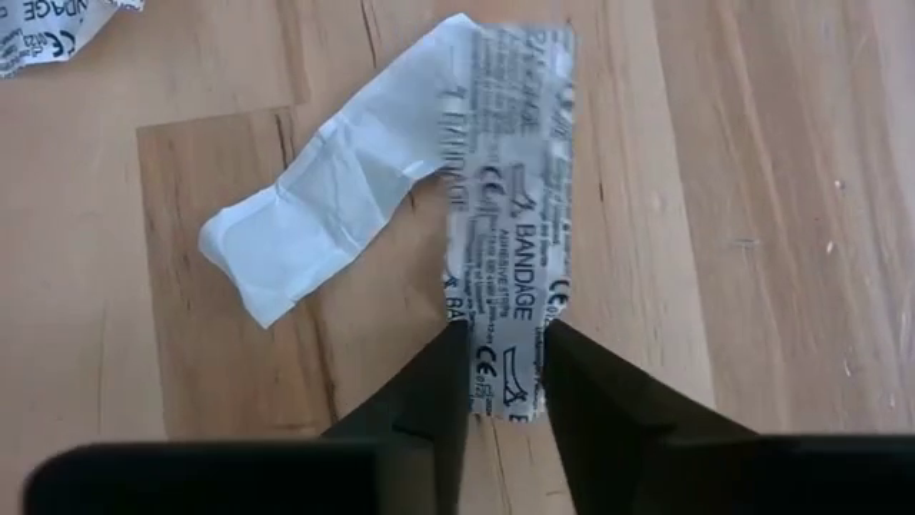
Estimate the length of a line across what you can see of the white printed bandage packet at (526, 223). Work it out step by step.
Real size ~ 2.4 cm
Opposite edges: (449, 221), (569, 225)
Size in pixels = sqrt((569 - 449)**2 + (225 - 221)**2) = 120 px
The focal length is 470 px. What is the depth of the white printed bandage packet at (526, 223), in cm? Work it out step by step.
Distance = focal length * real size / size in pixels = 470 * 2.4 / 120 = 9.4 cm
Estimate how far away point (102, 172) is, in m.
0.10
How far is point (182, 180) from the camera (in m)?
0.10
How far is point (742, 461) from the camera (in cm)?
4.1
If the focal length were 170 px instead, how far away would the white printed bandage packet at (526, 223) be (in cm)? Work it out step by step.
Distance = focal length * real size / size in pixels = 170 * 2.4 / 120 = 3.4 cm
